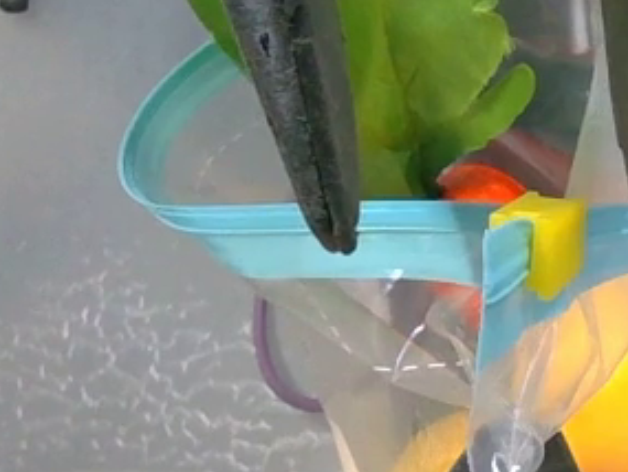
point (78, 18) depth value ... 70.6 centimeters
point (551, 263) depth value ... 11.5 centimeters
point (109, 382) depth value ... 59.1 centimeters
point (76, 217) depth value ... 64.6 centimeters
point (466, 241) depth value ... 14.0 centimeters
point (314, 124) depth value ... 10.3 centimeters
